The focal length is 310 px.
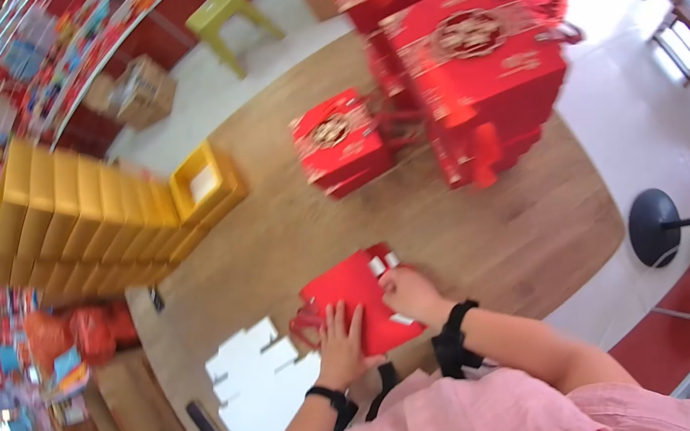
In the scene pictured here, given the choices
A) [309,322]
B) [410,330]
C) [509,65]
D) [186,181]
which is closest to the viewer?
[509,65]

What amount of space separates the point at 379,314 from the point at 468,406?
12.38 inches

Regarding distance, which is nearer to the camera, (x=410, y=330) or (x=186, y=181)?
(x=410, y=330)

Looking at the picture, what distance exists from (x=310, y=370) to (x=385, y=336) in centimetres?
18.6

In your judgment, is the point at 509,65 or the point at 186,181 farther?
the point at 186,181

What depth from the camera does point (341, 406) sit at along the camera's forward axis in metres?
0.432

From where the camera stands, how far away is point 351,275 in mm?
562

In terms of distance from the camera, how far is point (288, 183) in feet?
2.216

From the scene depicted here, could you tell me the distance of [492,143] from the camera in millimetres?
285

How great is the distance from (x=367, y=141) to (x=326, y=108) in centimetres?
10.7

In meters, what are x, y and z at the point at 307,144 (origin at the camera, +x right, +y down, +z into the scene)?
(-0.067, -0.124, 0.526)

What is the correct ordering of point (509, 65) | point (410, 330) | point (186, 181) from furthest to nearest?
point (186, 181), point (410, 330), point (509, 65)

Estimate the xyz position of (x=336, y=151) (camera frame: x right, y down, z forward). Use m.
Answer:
(-0.015, -0.106, 0.507)

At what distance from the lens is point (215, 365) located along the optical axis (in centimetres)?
64.8

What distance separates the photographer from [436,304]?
0.394 metres

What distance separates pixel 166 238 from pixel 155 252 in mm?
57

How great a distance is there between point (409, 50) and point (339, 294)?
1.463 ft

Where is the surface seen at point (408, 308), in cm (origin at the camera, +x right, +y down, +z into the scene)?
(8.6, 13.0, 40.9)

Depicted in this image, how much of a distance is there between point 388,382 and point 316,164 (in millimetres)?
421

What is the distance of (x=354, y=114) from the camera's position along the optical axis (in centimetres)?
50.0

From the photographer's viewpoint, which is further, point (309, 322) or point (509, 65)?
point (309, 322)

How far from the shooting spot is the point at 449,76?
0.771 ft

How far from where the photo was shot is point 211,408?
639 millimetres
